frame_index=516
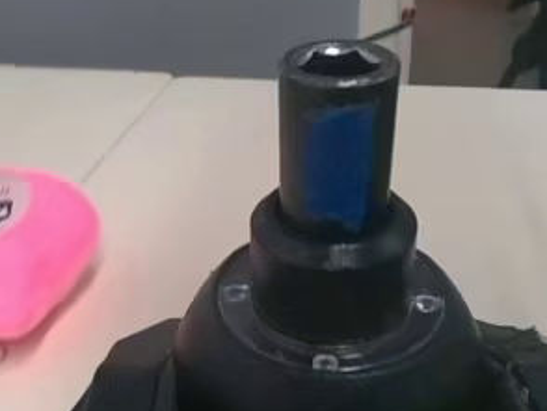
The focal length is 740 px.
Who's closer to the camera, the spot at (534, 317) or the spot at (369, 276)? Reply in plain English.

That's the spot at (369, 276).

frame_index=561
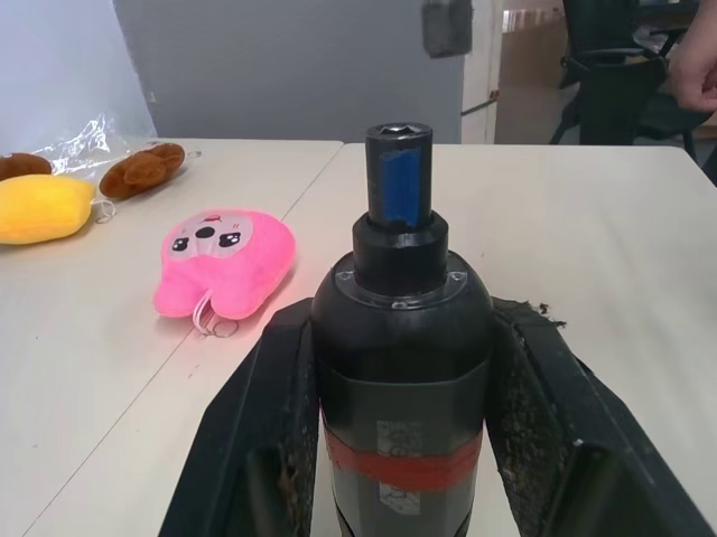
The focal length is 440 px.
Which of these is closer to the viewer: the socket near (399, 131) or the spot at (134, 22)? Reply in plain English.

The socket near (399, 131) is closer to the camera.

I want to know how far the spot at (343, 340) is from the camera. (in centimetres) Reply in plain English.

Somewhere near 7.4 cm.

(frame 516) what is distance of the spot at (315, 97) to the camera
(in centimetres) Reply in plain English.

Roughly 6.6 cm from the viewpoint.

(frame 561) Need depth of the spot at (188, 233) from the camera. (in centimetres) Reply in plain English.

Somewhere near 30.0 cm.

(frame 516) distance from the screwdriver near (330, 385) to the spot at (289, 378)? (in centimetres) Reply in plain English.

Straight line: 0.4 cm.

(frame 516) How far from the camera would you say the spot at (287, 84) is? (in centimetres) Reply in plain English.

Roughly 6.9 cm from the viewpoint.

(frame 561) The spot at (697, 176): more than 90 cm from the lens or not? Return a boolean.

False

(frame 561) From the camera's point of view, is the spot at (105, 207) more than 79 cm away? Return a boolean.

False

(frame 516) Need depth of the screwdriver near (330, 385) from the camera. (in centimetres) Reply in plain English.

About 6.9 cm.

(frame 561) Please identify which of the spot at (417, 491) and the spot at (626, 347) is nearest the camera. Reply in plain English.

the spot at (417, 491)

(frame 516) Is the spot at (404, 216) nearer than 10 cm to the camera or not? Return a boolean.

True

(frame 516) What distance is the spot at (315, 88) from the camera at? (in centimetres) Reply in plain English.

It's 6.6 cm away.

